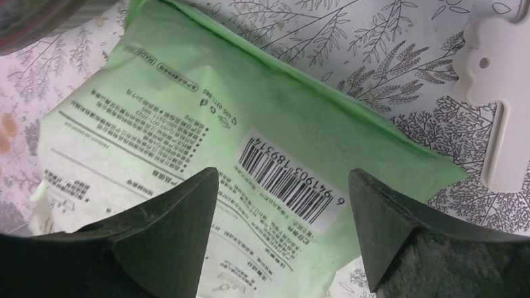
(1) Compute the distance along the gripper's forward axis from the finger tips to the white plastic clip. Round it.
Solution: 0.04 metres
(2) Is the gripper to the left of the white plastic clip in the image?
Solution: yes
